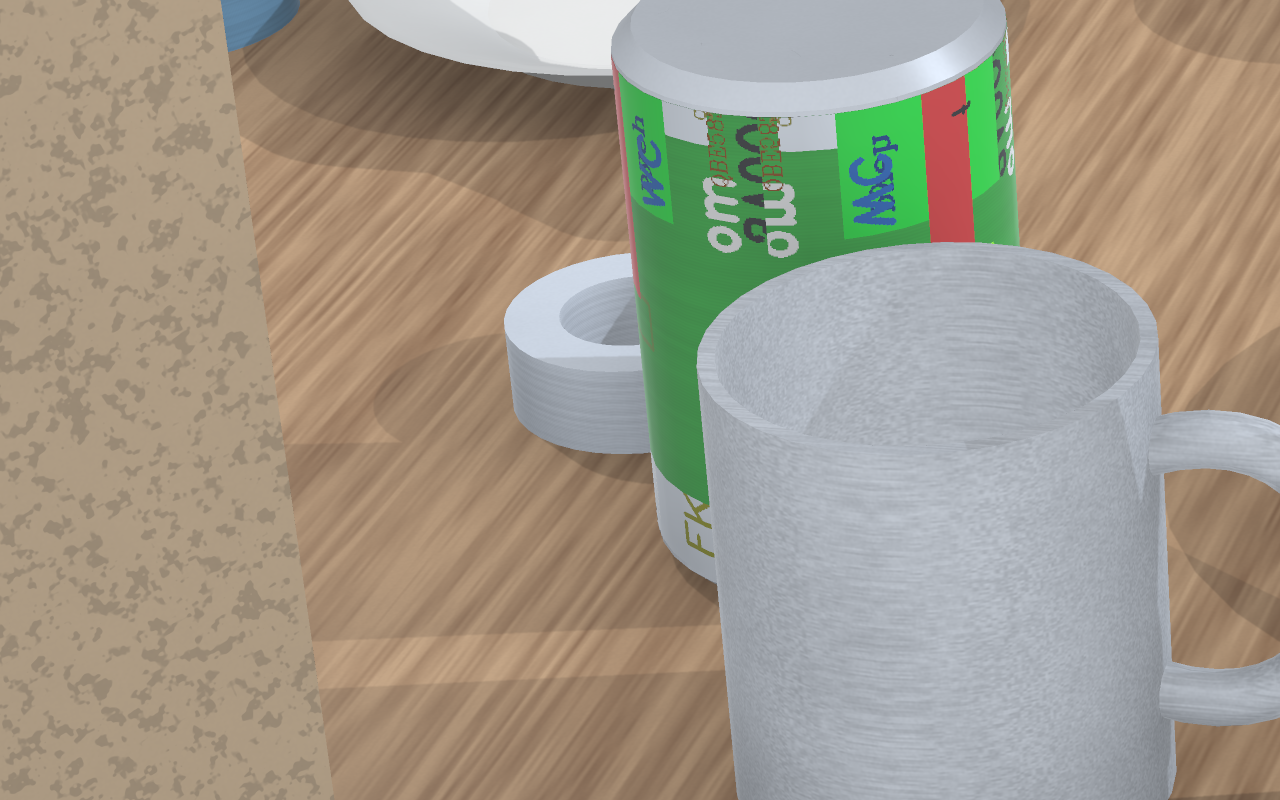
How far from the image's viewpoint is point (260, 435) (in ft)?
2.439

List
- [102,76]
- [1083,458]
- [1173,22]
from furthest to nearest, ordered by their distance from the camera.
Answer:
[1173,22] > [1083,458] > [102,76]

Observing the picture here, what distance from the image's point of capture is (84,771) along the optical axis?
75.3cm

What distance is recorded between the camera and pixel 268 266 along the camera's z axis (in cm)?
103.6

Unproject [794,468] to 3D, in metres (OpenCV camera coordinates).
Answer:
(0.026, 0.011, 0.760)

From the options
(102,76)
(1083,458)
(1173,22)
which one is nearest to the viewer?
(102,76)

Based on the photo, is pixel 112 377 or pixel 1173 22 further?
pixel 1173 22

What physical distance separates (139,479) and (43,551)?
0.019 metres

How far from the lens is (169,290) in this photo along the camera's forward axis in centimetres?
72.6

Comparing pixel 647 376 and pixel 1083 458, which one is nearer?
pixel 1083 458

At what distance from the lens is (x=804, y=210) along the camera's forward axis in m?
0.836

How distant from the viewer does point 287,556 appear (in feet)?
2.476

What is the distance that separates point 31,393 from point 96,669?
5.2cm

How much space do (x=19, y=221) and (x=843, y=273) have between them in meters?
0.170

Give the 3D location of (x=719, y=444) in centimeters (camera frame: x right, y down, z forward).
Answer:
(1.3, 0.7, 77.7)

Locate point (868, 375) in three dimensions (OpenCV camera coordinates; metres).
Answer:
(0.041, -0.004, 0.827)

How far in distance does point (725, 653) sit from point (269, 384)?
0.111 m

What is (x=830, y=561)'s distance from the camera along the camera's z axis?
76.5 centimetres

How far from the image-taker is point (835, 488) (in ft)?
2.486

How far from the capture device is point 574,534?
0.915 metres

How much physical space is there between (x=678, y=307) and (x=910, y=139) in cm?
5.7

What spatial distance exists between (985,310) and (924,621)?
0.255 ft
